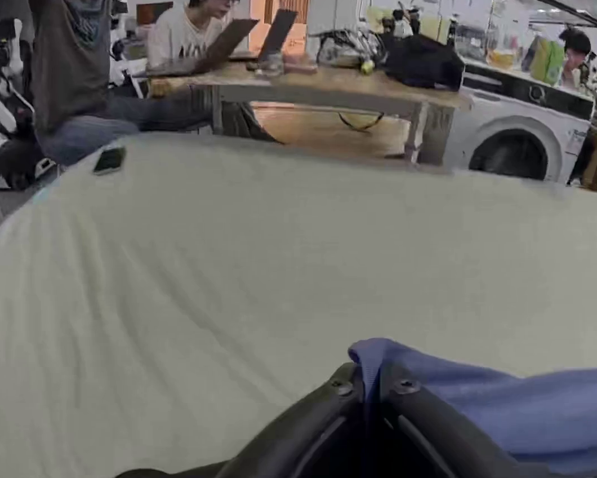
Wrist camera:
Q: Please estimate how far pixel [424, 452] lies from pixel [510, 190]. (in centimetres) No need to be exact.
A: It comes to 87 centimeters.
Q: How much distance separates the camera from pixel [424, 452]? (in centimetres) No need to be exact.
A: Roughly 6 centimeters.
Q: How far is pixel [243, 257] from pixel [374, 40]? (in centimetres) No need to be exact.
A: Looks like 107 centimeters.
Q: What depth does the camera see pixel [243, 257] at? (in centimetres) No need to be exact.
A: Its depth is about 49 centimeters.
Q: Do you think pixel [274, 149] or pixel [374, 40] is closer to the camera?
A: Pixel [274, 149] is closer.
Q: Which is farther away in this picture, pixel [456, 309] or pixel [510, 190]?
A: Looks like pixel [510, 190].
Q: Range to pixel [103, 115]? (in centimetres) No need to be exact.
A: Depth: 109 centimeters.
